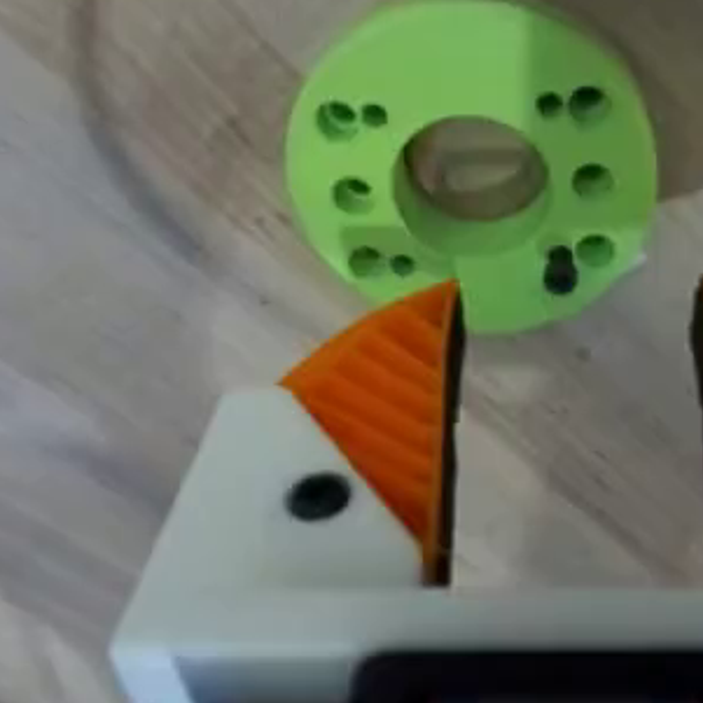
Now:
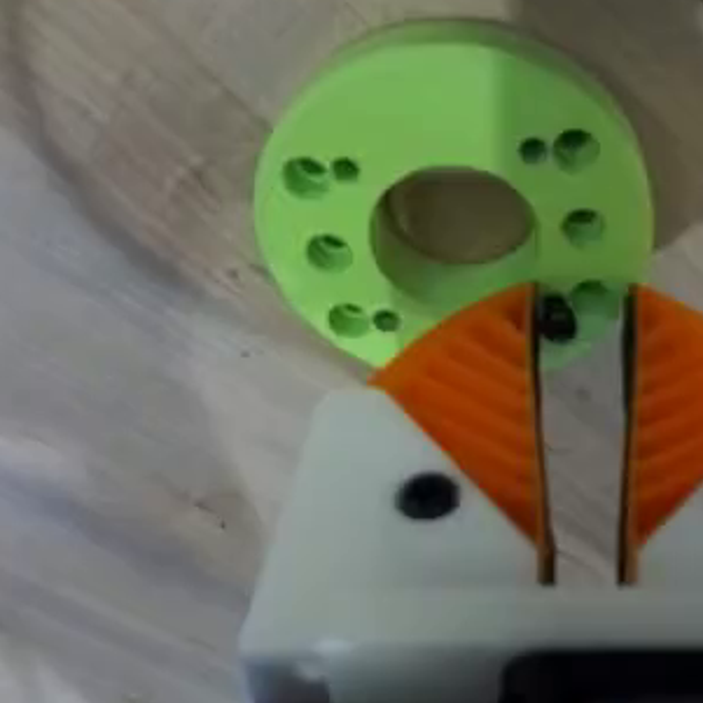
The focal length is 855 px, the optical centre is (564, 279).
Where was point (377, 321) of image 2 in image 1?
[394, 265]
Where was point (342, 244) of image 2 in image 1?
[367, 188]
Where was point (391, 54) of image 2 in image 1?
[421, 8]
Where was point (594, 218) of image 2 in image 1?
[603, 174]
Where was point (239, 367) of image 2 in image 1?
[258, 315]
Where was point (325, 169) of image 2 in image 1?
[355, 114]
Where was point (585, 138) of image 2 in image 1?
[598, 97]
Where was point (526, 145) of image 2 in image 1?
[543, 100]
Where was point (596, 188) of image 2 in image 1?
[606, 145]
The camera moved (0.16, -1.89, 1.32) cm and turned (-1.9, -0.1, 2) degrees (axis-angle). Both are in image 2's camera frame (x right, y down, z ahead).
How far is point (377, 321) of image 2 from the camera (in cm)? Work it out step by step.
In image 1: (394, 265)
Lens distortion: small
With the camera's turn undone = (394, 265) rotated by (1.9, 0.1, -2) degrees = (395, 243)
Shift in y = 243 - 321 = -78 px
Pixels from centre = 243 - 279 = -36 px
Depth = (focal length × move down - pixels from centre × move ahead) / shift = (855 × (-1.89) - (-36) × 1.32) / (-78) = (-1615.95 - (-47.52)) / (-78) = -1568.43 / (-78) = 20.1 cm
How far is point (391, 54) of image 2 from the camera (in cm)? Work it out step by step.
In image 1: (421, 8)
Lens distortion: small
With the camera's turn undone = (421, 8) rotated by (1.9, 0.1, -2) degrees = (411, -18)
Shift in y = -18 - 54 = -72 px
Pixels from centre = -18 - 279 = -297 px
Depth = (focal length × move down - pixels from centre × move ahead) / shift = (855 × (-1.89) - (-297) × 1.32) / (-72) = (-1615.95 - (-392.04)) / (-72) = -1223.91 / (-72) = 17.0 cm
